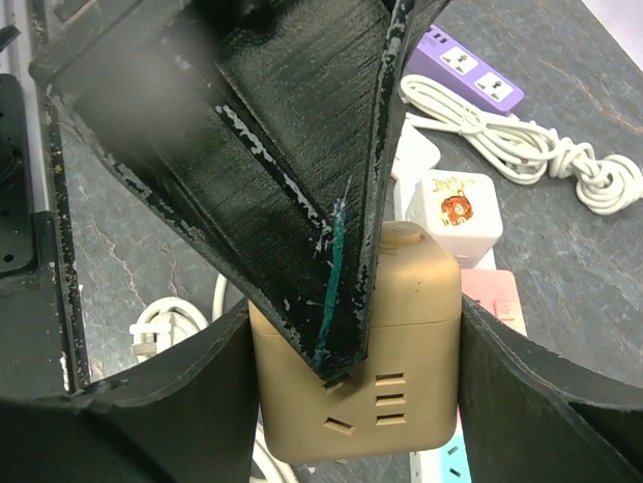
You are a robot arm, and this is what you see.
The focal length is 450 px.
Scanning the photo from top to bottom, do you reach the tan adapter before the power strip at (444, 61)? No.
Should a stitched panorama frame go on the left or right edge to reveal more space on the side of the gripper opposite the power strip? Left.
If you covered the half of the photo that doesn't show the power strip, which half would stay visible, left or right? Right.
